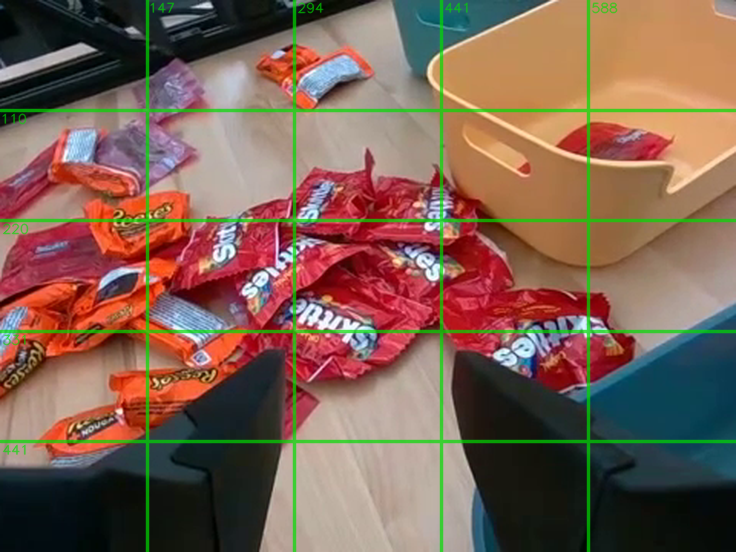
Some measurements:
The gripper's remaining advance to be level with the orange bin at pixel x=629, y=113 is 26.1 cm.
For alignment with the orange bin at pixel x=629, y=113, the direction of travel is right.
